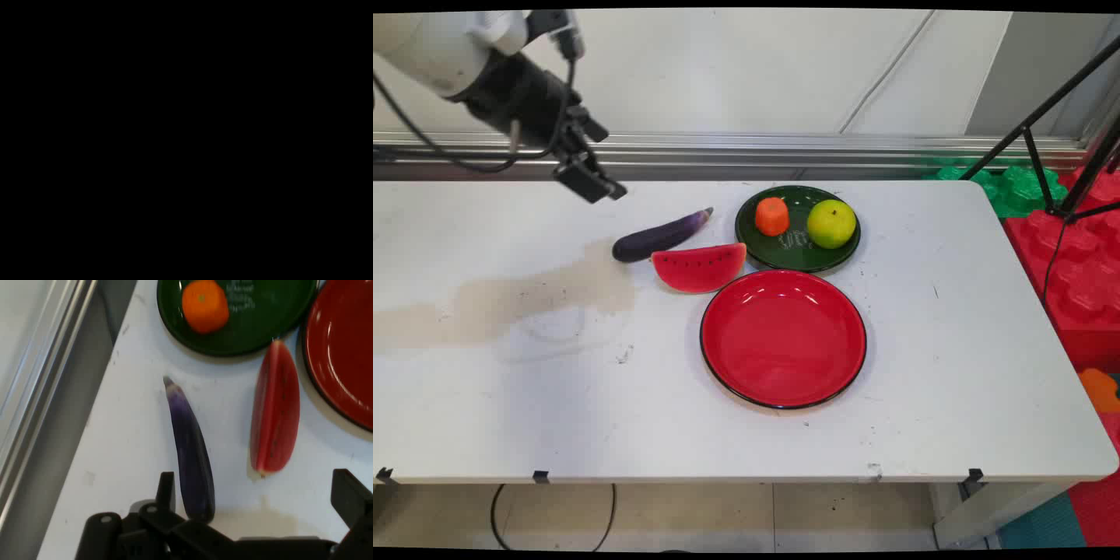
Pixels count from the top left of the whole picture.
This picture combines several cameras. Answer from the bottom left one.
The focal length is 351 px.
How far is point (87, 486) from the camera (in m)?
0.53
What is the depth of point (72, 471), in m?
0.54
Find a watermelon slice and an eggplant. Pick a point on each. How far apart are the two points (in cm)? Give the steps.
Watermelon slice: pixel (276, 409), depth: about 39.3 cm
Eggplant: pixel (190, 449), depth: about 45.5 cm
Gap across the image: about 10.8 cm
Depth gap = 45.5 - 39.3 = 6.2 cm
Straight-line distance = sqrt(gap across the image^2 + depth gap^2) = sqrt(10.8^2 + 6.2^2) = 12.5 cm
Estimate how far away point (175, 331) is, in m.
0.50
